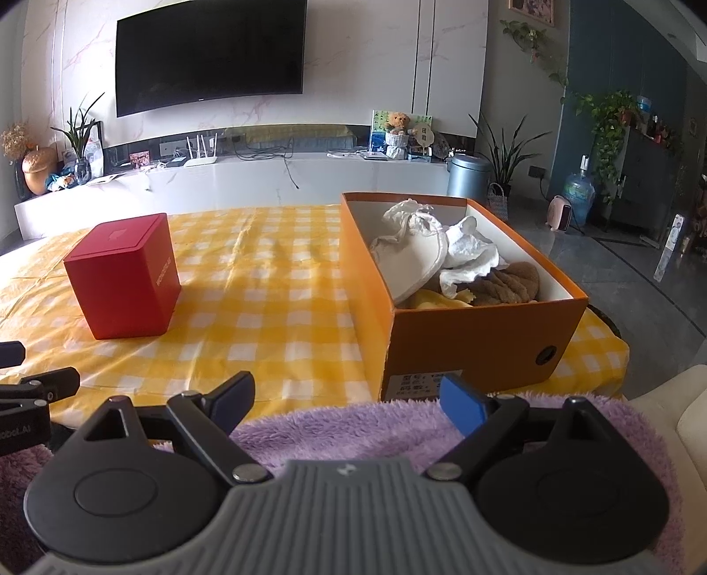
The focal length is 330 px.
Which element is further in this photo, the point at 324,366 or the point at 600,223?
the point at 600,223

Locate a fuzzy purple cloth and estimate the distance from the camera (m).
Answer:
(354,425), 0.195 m

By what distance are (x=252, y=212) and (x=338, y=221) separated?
0.200 metres

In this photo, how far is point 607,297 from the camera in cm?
128.5

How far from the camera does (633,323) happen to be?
1119mm

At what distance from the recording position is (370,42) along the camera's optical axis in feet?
5.138

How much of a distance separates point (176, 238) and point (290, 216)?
24.4cm

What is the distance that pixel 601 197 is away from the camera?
2.100m

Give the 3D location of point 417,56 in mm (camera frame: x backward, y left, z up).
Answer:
(-1640, -432, 1525)

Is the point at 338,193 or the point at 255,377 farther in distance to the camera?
the point at 338,193

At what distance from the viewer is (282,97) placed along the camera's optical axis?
1718mm

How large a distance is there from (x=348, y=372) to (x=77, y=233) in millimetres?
799

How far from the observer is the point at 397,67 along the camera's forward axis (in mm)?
1676

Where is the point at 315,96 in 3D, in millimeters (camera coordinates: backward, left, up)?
(-1742, 205, 1237)

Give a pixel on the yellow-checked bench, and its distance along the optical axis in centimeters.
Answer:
(274,282), 47.1 centimeters

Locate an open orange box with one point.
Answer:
(482, 341)

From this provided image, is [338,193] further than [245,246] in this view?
Yes

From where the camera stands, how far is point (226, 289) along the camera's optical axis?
0.453 meters

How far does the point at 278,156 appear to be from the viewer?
1.780 meters

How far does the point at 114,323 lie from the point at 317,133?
6.201ft
